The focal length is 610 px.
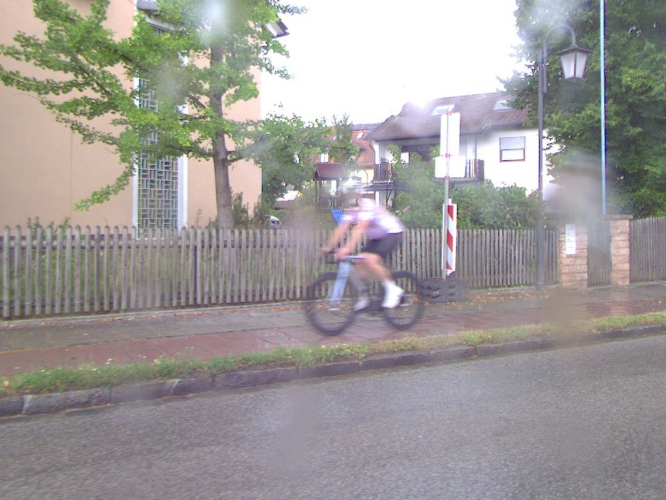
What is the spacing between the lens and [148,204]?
628 inches

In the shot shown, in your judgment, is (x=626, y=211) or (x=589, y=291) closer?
(x=589, y=291)

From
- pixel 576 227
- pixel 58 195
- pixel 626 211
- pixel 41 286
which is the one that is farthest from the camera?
pixel 626 211

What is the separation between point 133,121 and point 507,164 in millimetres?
30465

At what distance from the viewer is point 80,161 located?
13902 millimetres

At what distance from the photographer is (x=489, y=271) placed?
36.2ft

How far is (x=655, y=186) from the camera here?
16.8 m

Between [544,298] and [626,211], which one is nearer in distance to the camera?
[544,298]

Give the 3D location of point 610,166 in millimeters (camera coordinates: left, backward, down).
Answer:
(-7587, -16937, -2224)

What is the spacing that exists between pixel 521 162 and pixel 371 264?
30255 mm

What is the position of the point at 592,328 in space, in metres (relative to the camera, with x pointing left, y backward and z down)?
(-3.17, -7.69, 0.92)

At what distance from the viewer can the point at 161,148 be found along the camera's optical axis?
9.28m

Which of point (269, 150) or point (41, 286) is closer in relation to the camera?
point (41, 286)

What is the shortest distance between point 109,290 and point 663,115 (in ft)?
51.0

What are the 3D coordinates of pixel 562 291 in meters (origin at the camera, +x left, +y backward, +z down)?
(-4.17, -11.33, 0.71)

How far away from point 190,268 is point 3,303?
221cm

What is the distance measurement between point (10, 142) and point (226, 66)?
7.02 metres

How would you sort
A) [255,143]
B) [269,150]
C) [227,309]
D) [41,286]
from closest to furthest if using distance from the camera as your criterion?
[41,286] → [227,309] → [255,143] → [269,150]

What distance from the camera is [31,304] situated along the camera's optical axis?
6.85 m

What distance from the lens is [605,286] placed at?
1282cm

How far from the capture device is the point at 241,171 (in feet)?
60.7

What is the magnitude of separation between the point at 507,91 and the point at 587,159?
351 centimetres

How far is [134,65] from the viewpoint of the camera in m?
8.23
